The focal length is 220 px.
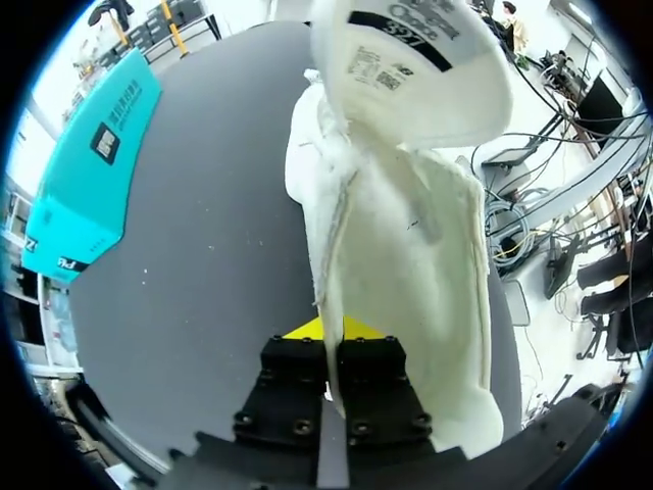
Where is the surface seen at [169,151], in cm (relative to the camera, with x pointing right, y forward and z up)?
(-23.1, 22.3, 12.6)

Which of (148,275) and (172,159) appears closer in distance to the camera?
(148,275)

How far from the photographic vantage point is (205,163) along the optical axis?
0.691 ft

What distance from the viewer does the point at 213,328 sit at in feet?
0.52

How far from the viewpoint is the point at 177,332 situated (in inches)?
6.20

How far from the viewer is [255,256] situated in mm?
178

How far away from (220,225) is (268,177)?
66 mm

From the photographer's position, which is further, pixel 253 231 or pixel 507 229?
pixel 507 229

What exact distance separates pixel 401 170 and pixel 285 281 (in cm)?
13.0

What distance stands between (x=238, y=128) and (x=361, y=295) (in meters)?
0.24

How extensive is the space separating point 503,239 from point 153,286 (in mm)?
1140

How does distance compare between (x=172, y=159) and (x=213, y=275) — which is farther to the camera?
(x=172, y=159)

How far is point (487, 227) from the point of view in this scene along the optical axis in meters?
0.80

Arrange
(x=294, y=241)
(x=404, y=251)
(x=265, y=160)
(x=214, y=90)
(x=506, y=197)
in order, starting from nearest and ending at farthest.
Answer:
(x=404, y=251) < (x=294, y=241) < (x=265, y=160) < (x=214, y=90) < (x=506, y=197)

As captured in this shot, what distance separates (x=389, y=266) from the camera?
154 mm

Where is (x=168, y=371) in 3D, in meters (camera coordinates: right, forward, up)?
(-0.171, 0.144, -0.138)

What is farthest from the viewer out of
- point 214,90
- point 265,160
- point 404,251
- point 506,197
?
point 506,197

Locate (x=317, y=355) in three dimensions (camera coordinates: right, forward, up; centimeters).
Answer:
(-0.5, 7.7, -4.6)

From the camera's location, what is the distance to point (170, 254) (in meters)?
0.18

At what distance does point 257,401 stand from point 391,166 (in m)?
0.17

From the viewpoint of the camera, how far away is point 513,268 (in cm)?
65.1

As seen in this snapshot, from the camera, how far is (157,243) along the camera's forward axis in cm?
18.4

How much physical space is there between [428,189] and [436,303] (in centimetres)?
9.2
